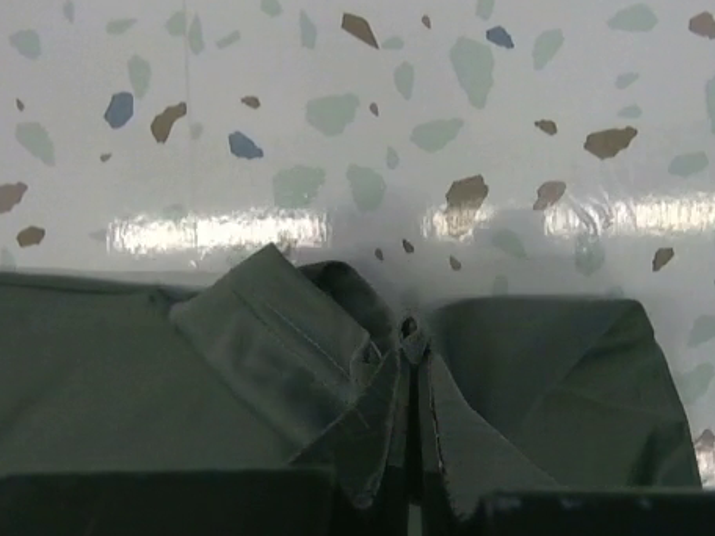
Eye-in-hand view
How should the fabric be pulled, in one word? Gently
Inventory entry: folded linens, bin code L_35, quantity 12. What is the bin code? The bin code is L_35.
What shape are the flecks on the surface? They are irregular, like chips of stone.
Find the distance between the spot at [388, 213] and the camera. [cm] Around 24.4 cm
Tell me whether the spot at [627, 11] is closer to the camera than the point at [273, 325]. Answer yes or no. Yes
Quick one: the spot at [8, 196] or the point at [565, 380], which is farther out from the camera? The spot at [8, 196]
In three-dimensional space, how far apart are the point at [565, 380] and the point at [273, 325] in cm? Around 12.2 cm
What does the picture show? A gripper is over a dark green piece of fabric, partly folded, on a shiny white surface with coloured flecks.
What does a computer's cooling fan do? Moves heat away from components
